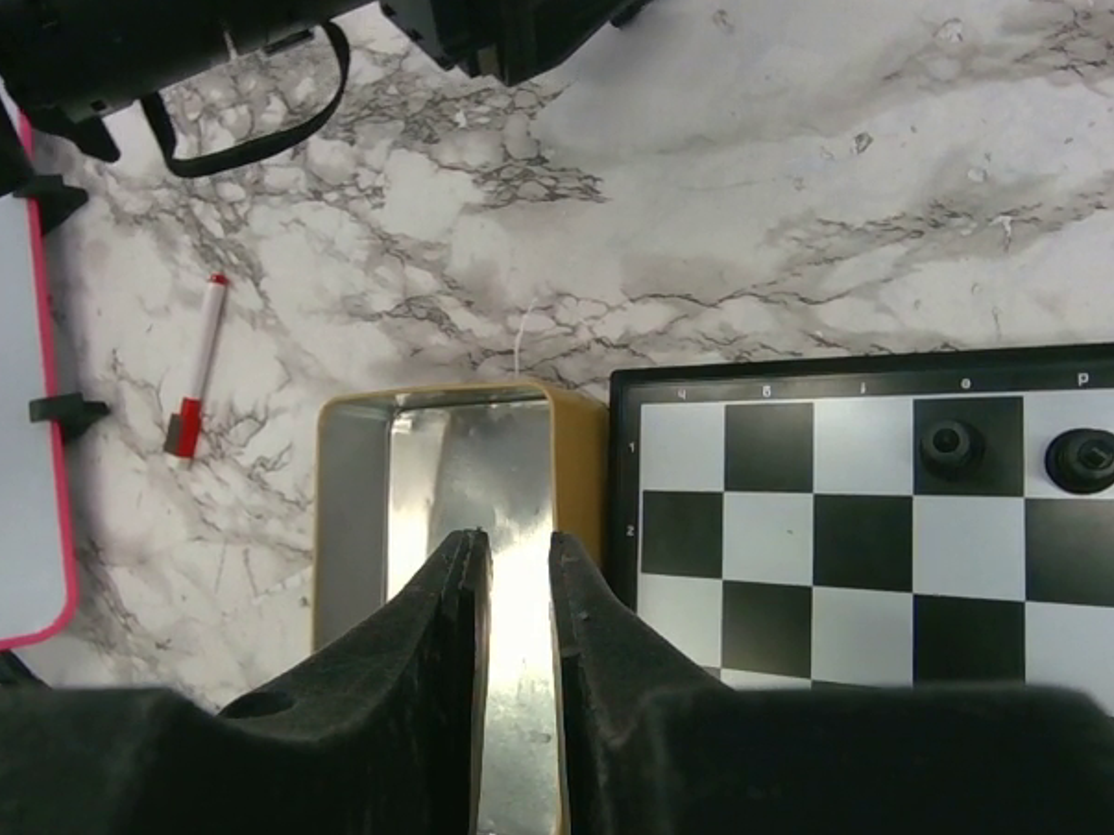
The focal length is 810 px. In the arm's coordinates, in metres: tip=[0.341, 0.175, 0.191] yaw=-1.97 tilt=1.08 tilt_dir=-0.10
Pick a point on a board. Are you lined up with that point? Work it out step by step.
Board: pixel (832, 569)
Going straight down, the gripper lands at: (745, 550)
Gap right in the image ≈ 0.029 m
Gap up in the image ≈ -0.007 m
Image right, in the arm's axes = (cos(yaw), sin(yaw)) = (cos(-1.97), sin(-1.97)) = (-0.389, -0.921)
Image up, in the arm's axes = (-sin(yaw), cos(yaw)) = (0.921, -0.389)
Move = gap right × image right + gap up × image up = 0.029 × (-0.389, -0.921) + (-0.007) × (0.921, -0.389) = (-0.018, -0.024) m
New position = tip + move = (0.341, 0.175) + (-0.018, -0.024) = (0.323, 0.151) m
Length of the move = √((-0.018)² + (-0.024)²) = 0.030 m
Lined up (within 0.02 m)? 0.030 ≥ 0.02, so no
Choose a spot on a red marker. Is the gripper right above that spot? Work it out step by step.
Red marker: pixel (185, 422)
Going straight down, the gripper lands at: (745, 550)
Gap right in the image ≈ -0.316 m
Gap up in the image ≈ 0.074 m
Image right, in the arm's axes = (cos(yaw), sin(yaw)) = (cos(-1.97), sin(-1.97)) = (-0.389, -0.921)
Image up, in the arm's axes = (-sin(yaw), cos(yaw)) = (0.921, -0.389)
Move = gap right × image right + gap up × image up = -0.316 × (-0.389, -0.921) + 0.074 × (0.921, -0.389) = (0.191, 0.262) m
New position = tip + move = (0.341, 0.175) + (0.191, 0.262) = (0.532, 0.437) m
Length of the move = √(0.191² + 0.262²) = 0.324 m
Lined up (within 0.02 m)? 0.324 ≥ 0.02, so no
